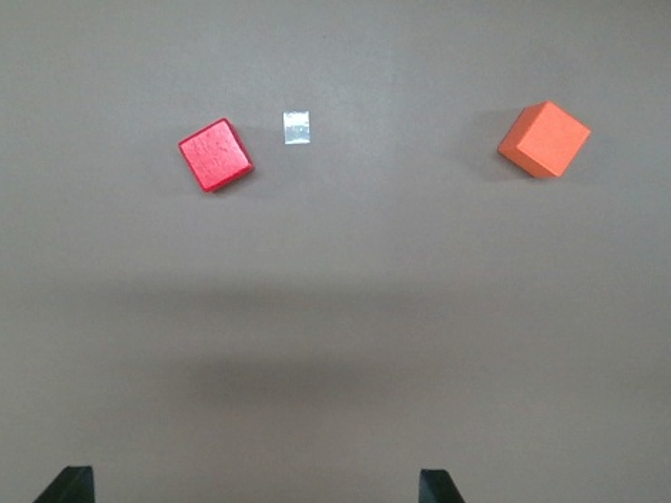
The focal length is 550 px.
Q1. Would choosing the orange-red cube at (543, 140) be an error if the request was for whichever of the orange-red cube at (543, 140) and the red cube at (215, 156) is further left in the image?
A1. yes

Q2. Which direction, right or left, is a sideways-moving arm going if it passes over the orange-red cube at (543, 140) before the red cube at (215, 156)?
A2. left

